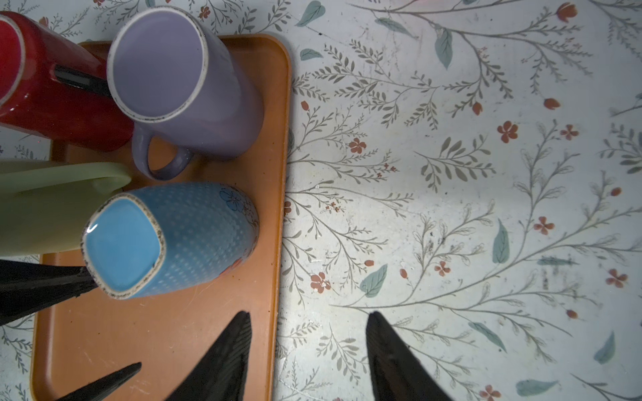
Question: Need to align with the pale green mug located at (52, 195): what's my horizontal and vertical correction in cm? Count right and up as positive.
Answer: -21.0, 0.4

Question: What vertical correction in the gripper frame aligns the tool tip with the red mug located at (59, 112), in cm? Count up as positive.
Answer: 6.2

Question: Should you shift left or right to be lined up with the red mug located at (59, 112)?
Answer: left

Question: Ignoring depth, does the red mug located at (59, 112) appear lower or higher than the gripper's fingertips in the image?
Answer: higher

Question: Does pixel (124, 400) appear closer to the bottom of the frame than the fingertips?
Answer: yes

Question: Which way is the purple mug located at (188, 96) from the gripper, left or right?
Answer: left

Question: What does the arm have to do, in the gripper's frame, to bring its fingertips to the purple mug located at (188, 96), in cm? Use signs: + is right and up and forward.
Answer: -7.5, 7.6, 9.3

